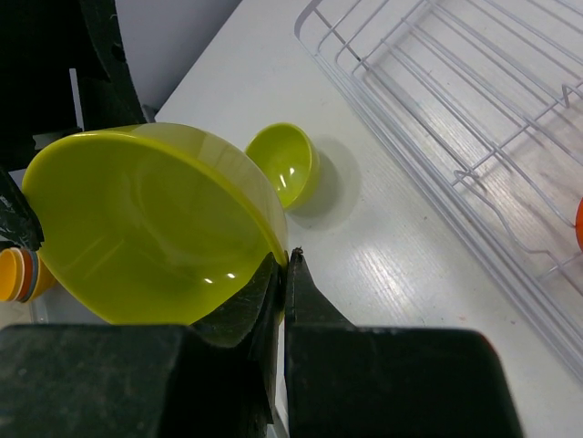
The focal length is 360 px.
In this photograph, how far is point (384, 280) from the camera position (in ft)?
1.28

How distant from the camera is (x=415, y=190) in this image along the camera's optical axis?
1.265 feet

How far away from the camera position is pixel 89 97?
0.579ft

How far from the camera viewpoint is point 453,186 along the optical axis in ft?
1.19

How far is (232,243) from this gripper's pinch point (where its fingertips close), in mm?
45

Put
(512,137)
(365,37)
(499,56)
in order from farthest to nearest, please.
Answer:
(365,37) > (499,56) > (512,137)

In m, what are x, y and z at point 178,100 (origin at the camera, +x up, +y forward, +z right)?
(0.219, 0.674, -0.226)

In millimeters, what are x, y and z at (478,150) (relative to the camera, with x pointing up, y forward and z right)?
(67, 356, 180)

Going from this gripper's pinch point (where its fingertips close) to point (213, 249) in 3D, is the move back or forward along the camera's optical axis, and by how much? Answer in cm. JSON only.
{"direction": "forward", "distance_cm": 3.7}

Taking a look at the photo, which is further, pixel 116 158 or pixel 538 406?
pixel 538 406

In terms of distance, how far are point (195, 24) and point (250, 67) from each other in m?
0.18

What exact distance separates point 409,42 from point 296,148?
18.2cm

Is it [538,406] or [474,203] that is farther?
[474,203]

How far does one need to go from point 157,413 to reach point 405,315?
372 millimetres

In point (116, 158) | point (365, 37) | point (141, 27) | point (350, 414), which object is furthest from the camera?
point (141, 27)

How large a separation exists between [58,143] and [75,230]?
4.5cm

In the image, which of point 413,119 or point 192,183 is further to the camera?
point 413,119

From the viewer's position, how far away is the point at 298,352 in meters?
0.03

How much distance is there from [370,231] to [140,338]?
0.39 meters

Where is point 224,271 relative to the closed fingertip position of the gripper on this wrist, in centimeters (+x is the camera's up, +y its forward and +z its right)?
(-1.0, 3.7, -3.3)

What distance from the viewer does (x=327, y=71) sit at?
48.1 centimetres

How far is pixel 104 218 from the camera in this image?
0.17 m

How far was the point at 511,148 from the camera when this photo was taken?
0.34 meters

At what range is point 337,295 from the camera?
1.373ft

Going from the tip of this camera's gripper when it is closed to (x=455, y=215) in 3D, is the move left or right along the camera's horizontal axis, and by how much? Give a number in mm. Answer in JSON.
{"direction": "right", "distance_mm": 162}

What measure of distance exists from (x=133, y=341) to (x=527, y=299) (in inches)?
14.10

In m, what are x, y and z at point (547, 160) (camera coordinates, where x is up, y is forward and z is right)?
(0.052, 0.320, 0.225)
